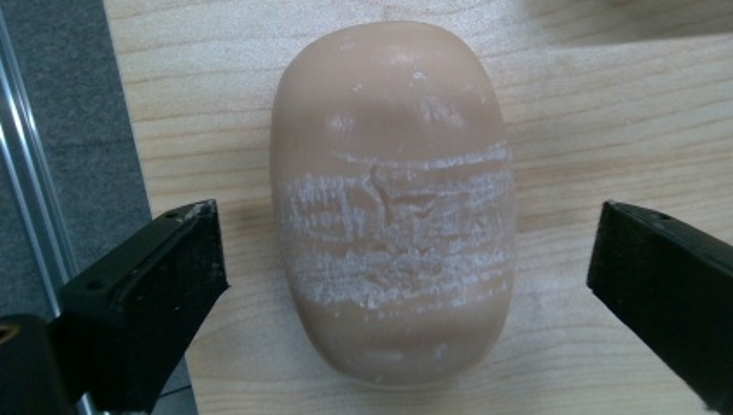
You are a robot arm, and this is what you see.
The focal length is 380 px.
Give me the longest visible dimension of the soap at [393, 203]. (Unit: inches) 3.3
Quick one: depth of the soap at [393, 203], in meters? 0.079
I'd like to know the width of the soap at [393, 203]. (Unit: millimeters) 53
